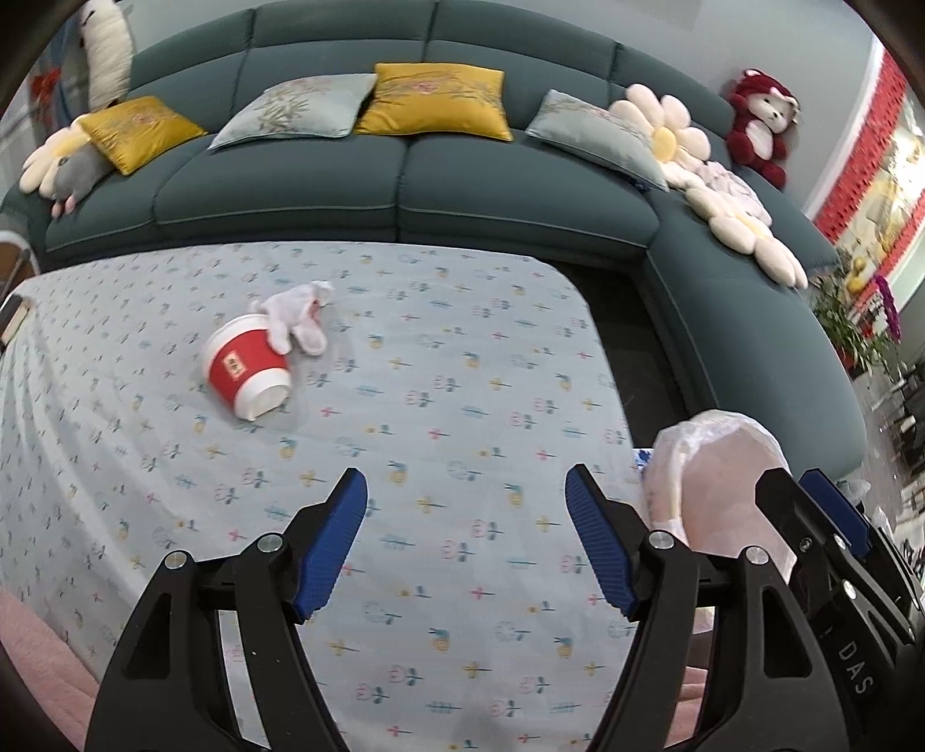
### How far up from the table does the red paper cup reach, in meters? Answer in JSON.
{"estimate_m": 0.042}

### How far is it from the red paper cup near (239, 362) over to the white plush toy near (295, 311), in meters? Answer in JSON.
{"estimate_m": 0.072}

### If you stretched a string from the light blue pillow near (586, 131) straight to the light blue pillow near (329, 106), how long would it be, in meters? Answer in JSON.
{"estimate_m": 0.710}

